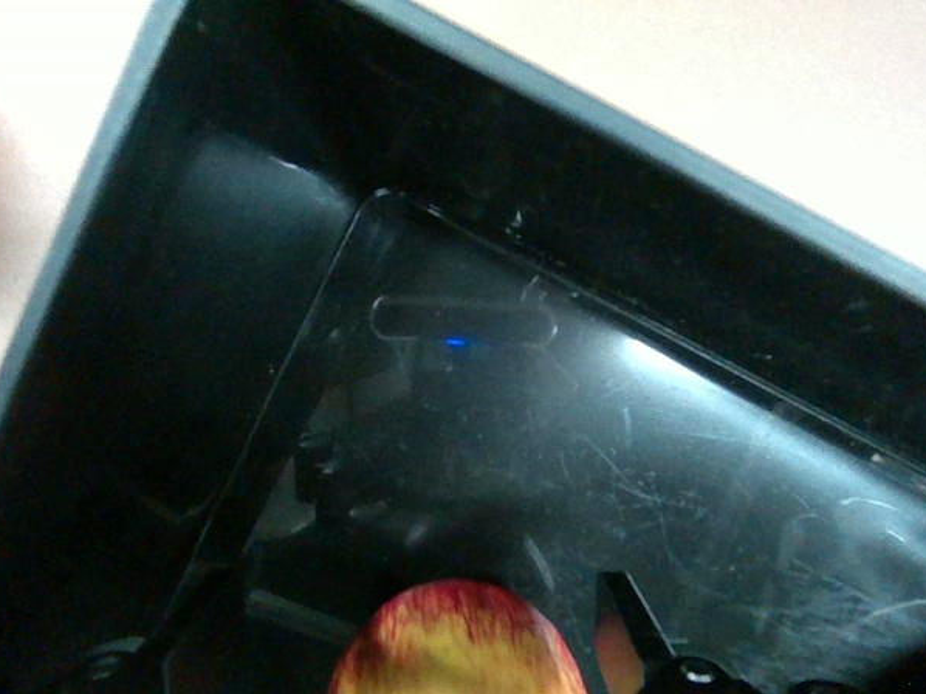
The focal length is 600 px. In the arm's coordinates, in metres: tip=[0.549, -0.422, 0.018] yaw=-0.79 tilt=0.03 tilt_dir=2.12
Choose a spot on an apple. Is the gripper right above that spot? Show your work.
Apple: pixel (457, 662)
Where the gripper would land: (419, 605)
Offset right in the image: about 0.011 m
Offset up in the image: about 0.004 m
Image right, in the arm's axes = (cos(yaw), sin(yaw)) = (cos(-0.79), sin(-0.79)) = (0.704, -0.710)
Image up, in the arm's axes = (-sin(yaw), cos(yaw)) = (0.710, 0.704)
Move = offset right * image right + offset up * image up = 0.011 * (0.704, -0.710) + 0.004 * (0.710, 0.704) = (0.011, -0.005) m
Goal = tip + move = (0.549, -0.422) + (0.011, -0.005) = (0.560, -0.427) m
Distance to move = sqrt(0.011^2 + (-0.005)^2) = 0.012 m
Lined up (within 0.02 m)? 0.012 < 0.02, so yes
